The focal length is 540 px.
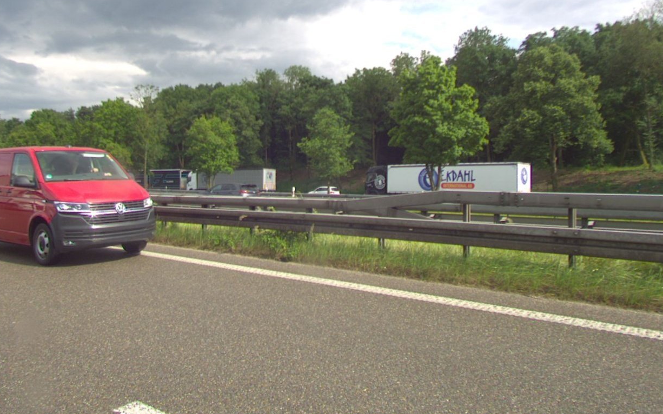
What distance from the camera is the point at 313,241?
30.1ft

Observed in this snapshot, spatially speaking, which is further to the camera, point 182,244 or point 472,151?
point 472,151

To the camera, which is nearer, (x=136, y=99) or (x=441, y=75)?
(x=441, y=75)

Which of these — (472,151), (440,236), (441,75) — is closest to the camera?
(440,236)

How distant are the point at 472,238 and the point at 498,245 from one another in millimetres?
327

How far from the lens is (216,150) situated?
54.4 metres

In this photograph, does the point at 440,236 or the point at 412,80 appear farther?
the point at 412,80

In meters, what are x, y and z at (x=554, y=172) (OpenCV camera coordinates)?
(21.00, -3.31, 54.72)

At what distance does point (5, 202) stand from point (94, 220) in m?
1.94

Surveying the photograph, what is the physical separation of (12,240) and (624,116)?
215ft

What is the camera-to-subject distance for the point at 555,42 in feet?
208

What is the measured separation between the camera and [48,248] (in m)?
7.83

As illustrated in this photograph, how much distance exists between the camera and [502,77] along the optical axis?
66485 mm

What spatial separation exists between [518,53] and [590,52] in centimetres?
786

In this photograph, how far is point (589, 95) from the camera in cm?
5165

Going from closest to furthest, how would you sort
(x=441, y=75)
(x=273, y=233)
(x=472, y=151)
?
(x=273, y=233) < (x=441, y=75) < (x=472, y=151)

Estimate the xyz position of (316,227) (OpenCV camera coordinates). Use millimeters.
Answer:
(-259, 317, 8766)

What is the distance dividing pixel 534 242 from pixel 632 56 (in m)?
60.6

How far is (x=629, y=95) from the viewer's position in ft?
204

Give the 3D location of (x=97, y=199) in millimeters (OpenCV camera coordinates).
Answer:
(-3639, -101, 8025)

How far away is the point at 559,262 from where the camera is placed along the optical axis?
7149mm

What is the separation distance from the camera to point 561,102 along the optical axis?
51074 millimetres

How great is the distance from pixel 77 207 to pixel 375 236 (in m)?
4.53
